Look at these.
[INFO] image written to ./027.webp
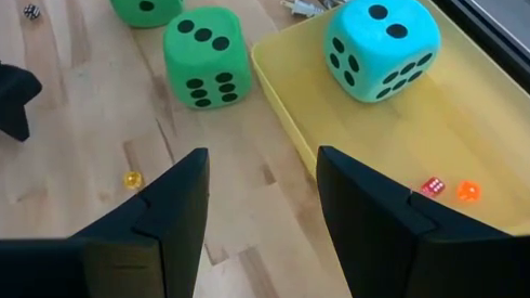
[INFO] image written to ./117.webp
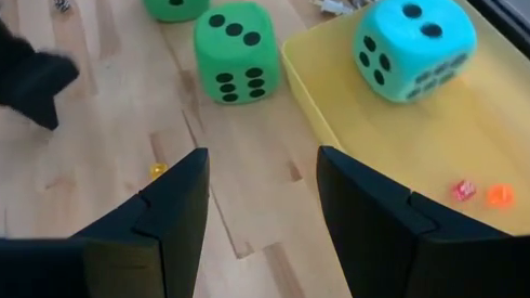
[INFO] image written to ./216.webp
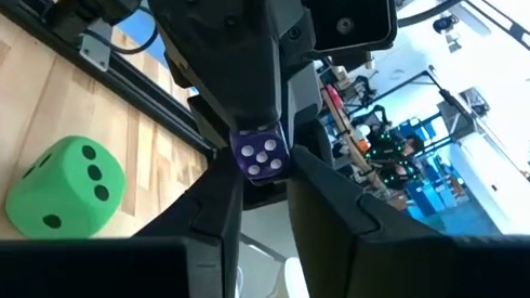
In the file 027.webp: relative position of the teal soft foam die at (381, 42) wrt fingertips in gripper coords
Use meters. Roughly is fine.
The fingertips need to go 0.12 m to the right, 0.00 m up and 0.22 m forward.
